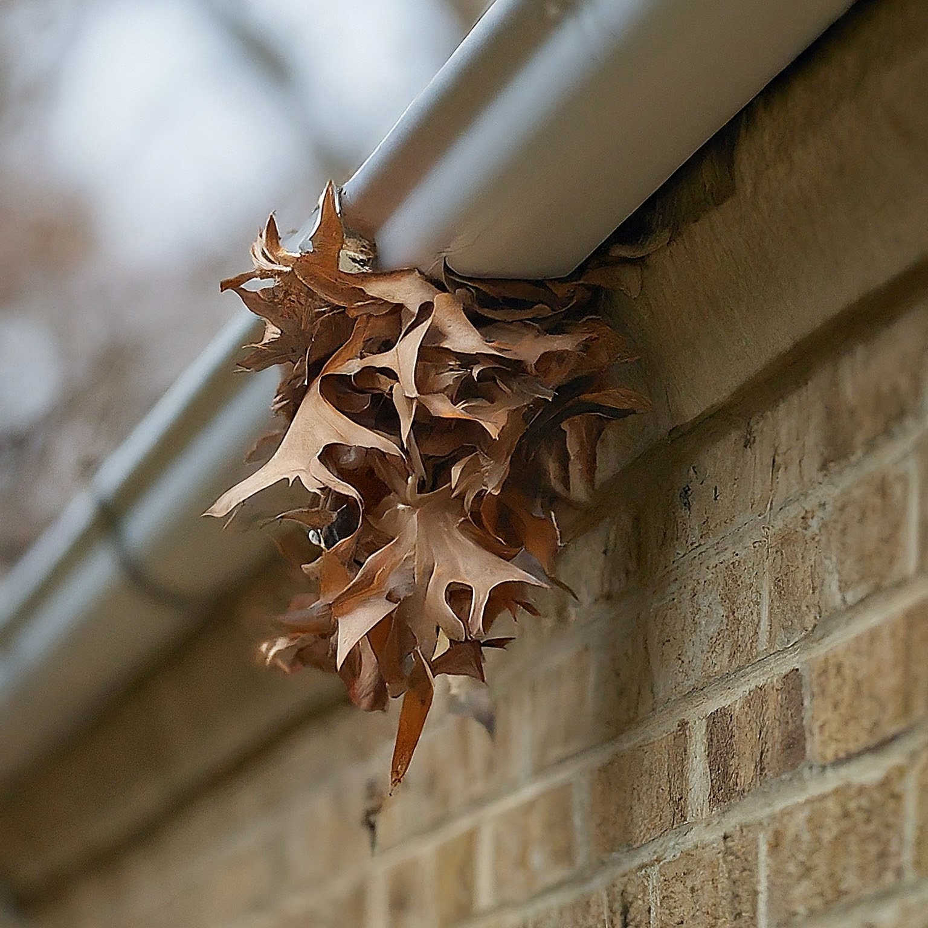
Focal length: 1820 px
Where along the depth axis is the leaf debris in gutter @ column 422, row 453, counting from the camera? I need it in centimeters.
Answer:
Somewhere near 98.7 cm.
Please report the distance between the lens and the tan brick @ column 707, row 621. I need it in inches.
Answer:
It's roughly 38.5 in from the lens.
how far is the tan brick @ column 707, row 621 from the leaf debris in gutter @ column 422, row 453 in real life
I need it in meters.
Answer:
Looks like 0.179 m.
